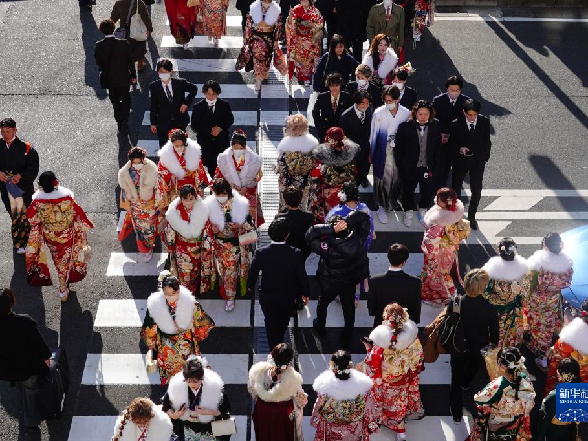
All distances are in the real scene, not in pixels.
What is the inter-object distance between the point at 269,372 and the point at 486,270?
256cm

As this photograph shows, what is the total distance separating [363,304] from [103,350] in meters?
3.31

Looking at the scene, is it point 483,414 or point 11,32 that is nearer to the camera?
point 483,414

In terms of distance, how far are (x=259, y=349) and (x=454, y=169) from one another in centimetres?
409

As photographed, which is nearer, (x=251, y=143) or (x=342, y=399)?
(x=342, y=399)

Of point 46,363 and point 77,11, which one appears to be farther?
point 77,11

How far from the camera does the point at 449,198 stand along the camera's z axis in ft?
29.5

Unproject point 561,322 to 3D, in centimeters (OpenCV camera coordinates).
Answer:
(305, 116, 874)

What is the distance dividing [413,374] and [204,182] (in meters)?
4.16

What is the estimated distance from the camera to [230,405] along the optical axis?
831 centimetres

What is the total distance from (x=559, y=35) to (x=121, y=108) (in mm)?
10095

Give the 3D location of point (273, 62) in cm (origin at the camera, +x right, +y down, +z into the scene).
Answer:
(-39, -301, 1450)

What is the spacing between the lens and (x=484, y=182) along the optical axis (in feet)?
40.5

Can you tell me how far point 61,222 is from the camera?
29.9 ft

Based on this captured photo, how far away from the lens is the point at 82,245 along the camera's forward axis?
31.2 feet

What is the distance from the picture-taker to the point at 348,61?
12.5 metres

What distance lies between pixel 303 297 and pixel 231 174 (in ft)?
6.04

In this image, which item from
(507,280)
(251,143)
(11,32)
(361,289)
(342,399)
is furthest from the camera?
(11,32)

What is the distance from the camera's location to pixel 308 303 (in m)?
9.68

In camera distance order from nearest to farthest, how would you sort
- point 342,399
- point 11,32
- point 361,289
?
point 342,399, point 361,289, point 11,32

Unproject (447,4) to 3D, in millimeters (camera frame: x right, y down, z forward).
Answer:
(3682, -5177, 18289)

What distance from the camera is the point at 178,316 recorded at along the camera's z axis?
7453mm

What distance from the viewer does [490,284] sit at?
7.92 meters
